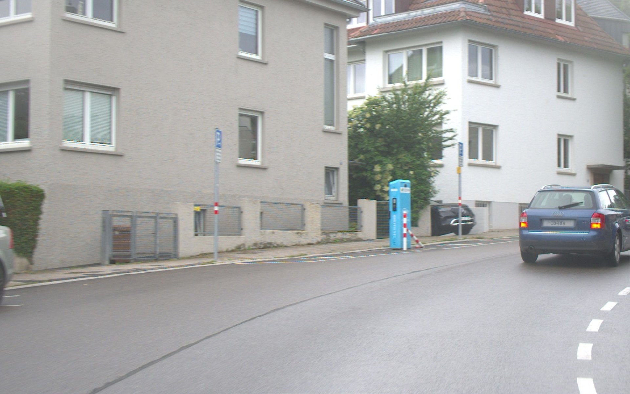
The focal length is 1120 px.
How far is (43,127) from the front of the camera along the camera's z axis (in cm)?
2610

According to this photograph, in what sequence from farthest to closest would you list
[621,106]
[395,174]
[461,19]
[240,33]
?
1. [621,106]
2. [461,19]
3. [395,174]
4. [240,33]

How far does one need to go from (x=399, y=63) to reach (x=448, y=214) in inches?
336

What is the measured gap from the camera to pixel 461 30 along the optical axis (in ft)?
134

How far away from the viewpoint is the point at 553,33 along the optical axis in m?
43.3

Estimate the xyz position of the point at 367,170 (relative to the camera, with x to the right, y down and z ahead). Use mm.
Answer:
(1814, -757, 37591)

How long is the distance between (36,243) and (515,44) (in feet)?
80.7

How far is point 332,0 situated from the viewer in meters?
34.0

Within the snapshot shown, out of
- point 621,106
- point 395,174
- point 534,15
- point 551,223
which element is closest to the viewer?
point 551,223

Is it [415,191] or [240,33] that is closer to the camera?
[415,191]

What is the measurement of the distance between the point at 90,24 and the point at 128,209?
177 inches

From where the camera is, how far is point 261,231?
29968mm

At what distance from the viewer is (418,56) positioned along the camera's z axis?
42.6 metres

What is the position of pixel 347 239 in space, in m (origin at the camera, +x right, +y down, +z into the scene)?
(1.03, 1.35, 33.17)

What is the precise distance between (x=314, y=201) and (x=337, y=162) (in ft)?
5.68

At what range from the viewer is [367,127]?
37702mm

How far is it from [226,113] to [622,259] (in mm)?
13650

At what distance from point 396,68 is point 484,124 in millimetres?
4420

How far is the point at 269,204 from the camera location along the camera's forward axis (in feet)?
99.6

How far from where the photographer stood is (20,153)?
26.5 meters

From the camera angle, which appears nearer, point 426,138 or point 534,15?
point 426,138

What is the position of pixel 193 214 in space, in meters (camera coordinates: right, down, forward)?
(-2.93, 0.52, 27.61)

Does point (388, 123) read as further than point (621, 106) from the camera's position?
No
